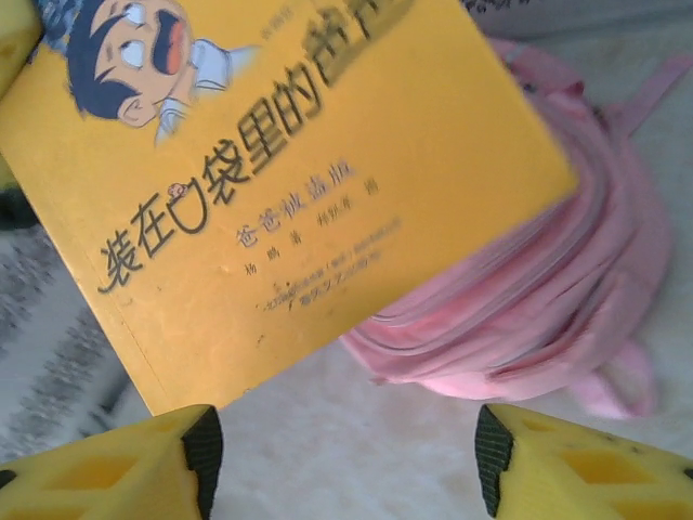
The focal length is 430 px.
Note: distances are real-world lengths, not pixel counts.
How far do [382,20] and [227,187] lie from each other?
6.4cm

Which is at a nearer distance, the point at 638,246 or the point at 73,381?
the point at 638,246

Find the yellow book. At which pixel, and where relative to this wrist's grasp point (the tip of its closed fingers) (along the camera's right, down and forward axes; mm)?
(271, 163), offset (-23, -65, 31)

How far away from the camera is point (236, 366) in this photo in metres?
0.13

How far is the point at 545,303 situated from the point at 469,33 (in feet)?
0.83

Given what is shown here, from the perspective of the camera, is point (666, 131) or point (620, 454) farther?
point (666, 131)

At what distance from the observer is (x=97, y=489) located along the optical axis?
2.39 inches

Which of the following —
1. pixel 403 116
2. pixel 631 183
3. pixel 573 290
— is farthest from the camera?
pixel 631 183

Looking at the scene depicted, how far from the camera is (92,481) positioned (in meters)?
0.07

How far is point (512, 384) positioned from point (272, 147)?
287 millimetres

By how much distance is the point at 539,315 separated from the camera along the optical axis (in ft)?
1.04

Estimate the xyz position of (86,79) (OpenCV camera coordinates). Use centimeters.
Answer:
(-8.3, -5.9, 13.4)

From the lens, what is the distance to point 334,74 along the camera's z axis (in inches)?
4.71

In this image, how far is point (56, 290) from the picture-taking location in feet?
2.13

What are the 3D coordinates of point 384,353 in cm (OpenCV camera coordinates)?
(3.5, 8.1, 38.9)

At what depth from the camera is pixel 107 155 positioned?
135 millimetres

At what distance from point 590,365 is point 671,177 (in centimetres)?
20.8

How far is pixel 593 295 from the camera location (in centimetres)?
31.3

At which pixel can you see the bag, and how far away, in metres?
(541, 293), 0.328 metres
